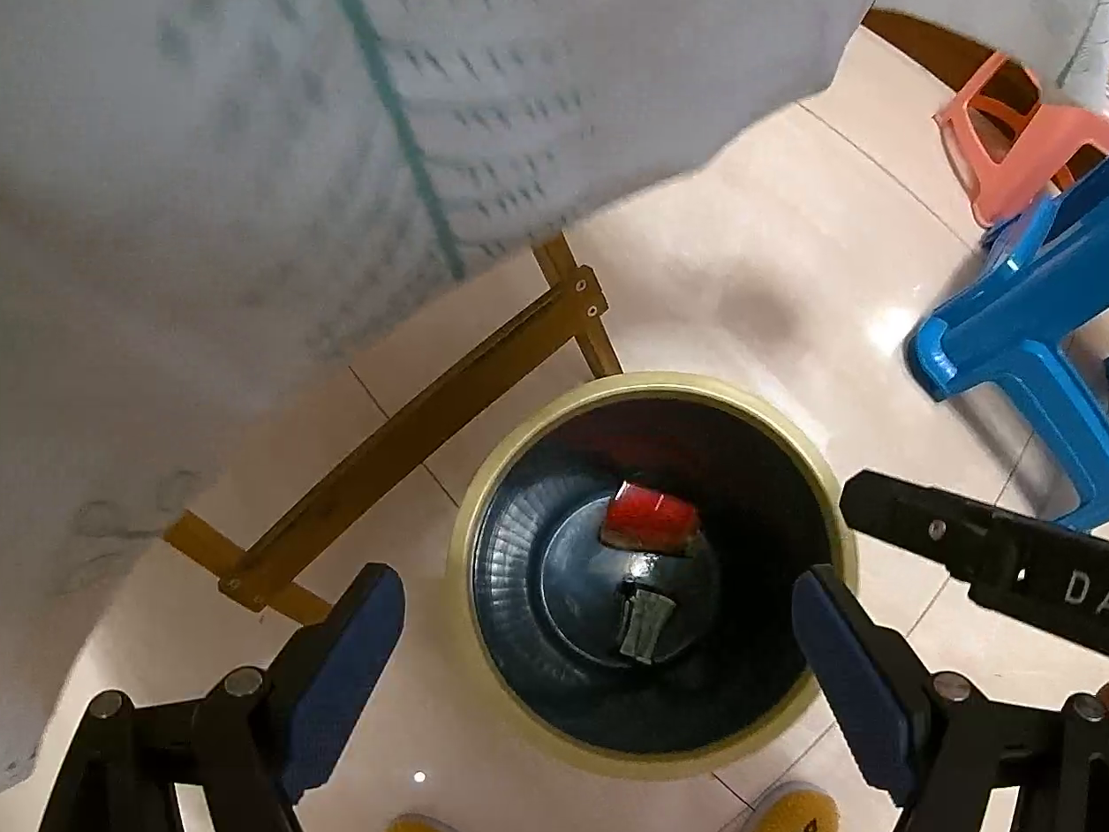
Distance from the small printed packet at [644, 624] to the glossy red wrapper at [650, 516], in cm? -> Approx. 9.7 cm
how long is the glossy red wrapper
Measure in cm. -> Approx. 8.8 cm
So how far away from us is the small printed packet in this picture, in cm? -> Approx. 45.5 cm
